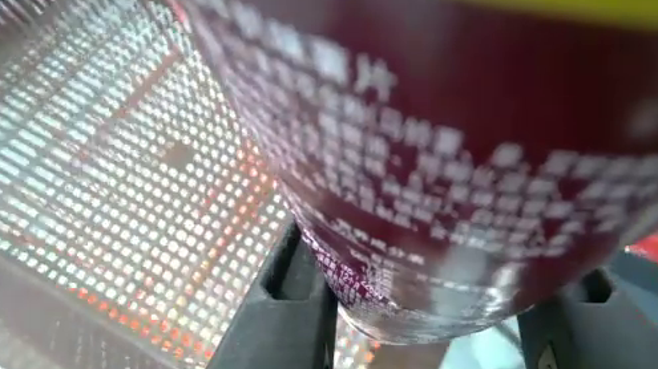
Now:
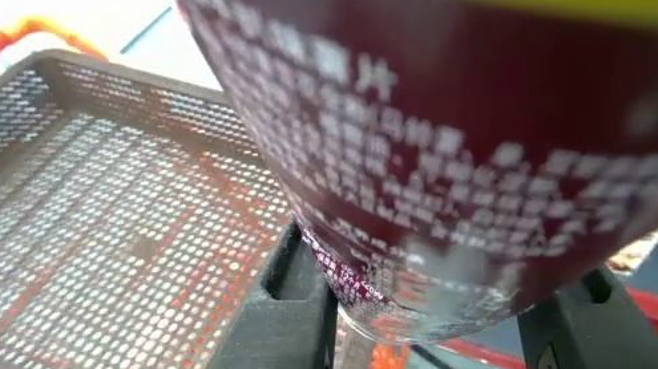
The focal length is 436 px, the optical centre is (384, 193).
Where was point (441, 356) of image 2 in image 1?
hidden
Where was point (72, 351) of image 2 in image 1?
[96, 264]
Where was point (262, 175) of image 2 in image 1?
hidden
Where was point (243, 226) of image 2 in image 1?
hidden
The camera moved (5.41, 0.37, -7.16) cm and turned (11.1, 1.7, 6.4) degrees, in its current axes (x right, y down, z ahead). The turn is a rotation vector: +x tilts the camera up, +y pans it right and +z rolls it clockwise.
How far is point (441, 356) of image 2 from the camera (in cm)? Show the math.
Same point in image 1: hidden, so can't triangulate
Depth ~ 105.5 cm
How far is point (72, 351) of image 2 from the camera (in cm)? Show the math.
Same point in image 1: (96, 264)
Lens distortion: small
Corrected for the turn = (96, 264) rotated by (-11.1, -1.7, -6.4) degrees = (74, 393)
Disparity in y = 393 - 351 = 42 px
Pixels from centre = 393 - 193 = 200 px
Depth = (focal length * move down - pixels from centre * move ahead) / disparity = (436 * 0.37 - 200 * (-7.16)) / 42 = (161.32 - (-1432)) / 42 = 1593.32 / 42 = 37.9 cm
